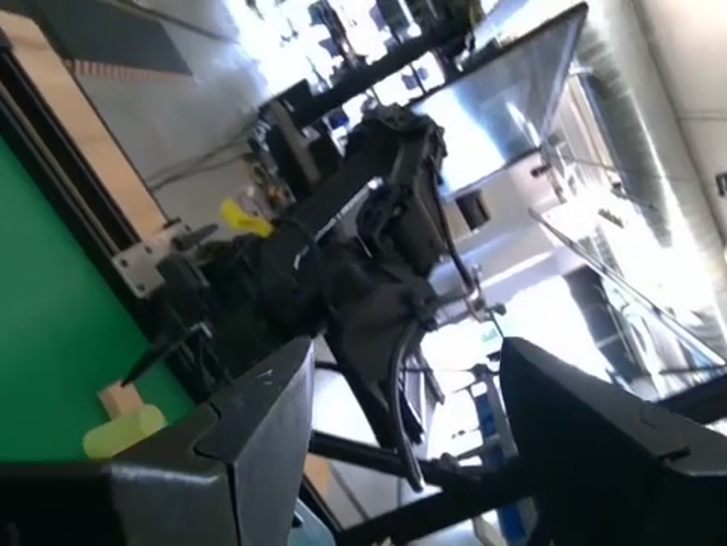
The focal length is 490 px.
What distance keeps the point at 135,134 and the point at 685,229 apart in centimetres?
379.7

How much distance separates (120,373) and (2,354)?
0.117 metres

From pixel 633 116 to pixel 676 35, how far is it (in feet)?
1.866

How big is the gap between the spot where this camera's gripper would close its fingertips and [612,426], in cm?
5.0

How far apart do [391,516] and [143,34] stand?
3.361 m

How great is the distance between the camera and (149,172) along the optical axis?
2.395m

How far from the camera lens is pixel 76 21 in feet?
7.916

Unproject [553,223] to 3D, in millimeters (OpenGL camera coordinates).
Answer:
(1851, 479, -4803)

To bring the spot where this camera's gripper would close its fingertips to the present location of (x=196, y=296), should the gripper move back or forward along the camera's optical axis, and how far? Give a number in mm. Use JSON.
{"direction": "forward", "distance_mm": 381}

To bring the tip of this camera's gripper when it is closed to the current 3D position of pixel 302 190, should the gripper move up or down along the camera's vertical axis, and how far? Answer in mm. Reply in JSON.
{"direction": "up", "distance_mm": 184}

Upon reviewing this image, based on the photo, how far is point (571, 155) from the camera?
187.05 inches

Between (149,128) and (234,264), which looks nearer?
(234,264)

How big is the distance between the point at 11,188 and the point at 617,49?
4.093m

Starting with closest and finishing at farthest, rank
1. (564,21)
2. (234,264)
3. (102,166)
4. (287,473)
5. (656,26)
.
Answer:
(287,473) < (234,264) < (102,166) < (564,21) < (656,26)

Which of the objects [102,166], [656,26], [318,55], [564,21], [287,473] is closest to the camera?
[287,473]

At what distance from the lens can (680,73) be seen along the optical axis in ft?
11.362

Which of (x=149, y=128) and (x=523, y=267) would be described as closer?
(x=149, y=128)

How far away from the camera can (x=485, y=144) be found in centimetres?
119.4

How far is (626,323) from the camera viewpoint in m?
4.724

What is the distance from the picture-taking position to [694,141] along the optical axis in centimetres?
368.0

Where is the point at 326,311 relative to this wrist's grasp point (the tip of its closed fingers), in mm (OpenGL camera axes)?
(-36, -8, -243)

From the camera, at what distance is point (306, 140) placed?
3.336ft

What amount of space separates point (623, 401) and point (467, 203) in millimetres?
910

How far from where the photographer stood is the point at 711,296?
371.9 centimetres

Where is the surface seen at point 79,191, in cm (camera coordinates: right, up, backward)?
(-31.3, 8.9, -53.4)

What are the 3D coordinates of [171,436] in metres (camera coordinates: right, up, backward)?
(-0.025, -0.021, -0.063)

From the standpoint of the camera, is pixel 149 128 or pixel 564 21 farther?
pixel 149 128
